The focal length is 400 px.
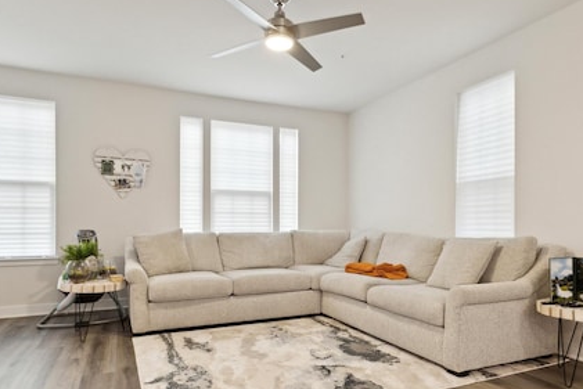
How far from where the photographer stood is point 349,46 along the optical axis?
403 cm

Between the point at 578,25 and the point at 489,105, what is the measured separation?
3.07ft

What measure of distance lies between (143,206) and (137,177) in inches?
14.2

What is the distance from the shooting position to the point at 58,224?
4.69 metres

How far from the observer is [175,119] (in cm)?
531

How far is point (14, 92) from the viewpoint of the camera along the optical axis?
15.2ft

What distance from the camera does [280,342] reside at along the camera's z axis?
3.38 metres

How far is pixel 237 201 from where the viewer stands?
18.3ft

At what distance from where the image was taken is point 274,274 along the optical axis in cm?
425

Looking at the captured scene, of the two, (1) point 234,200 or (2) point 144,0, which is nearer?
(2) point 144,0

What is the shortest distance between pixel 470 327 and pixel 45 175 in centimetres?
465

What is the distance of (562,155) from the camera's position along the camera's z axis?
327 centimetres

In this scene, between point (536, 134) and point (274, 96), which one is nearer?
point (536, 134)

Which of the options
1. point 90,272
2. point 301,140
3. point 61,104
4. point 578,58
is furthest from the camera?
point 301,140

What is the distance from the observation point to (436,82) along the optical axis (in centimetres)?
460

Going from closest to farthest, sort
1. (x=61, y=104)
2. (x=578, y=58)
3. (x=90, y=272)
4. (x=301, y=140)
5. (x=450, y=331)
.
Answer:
1. (x=450, y=331)
2. (x=578, y=58)
3. (x=90, y=272)
4. (x=61, y=104)
5. (x=301, y=140)

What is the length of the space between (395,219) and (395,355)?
2.38 m

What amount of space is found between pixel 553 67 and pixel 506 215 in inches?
51.0

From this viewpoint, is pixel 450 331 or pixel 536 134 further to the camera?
pixel 536 134

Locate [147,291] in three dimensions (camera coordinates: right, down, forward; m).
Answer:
(-1.34, 0.91, 3.72)

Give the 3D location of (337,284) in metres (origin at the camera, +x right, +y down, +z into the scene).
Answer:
(0.47, 0.93, 4.05)

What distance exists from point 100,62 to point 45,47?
514mm

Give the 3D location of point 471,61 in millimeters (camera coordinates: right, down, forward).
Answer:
(1812, -1314, 4165)
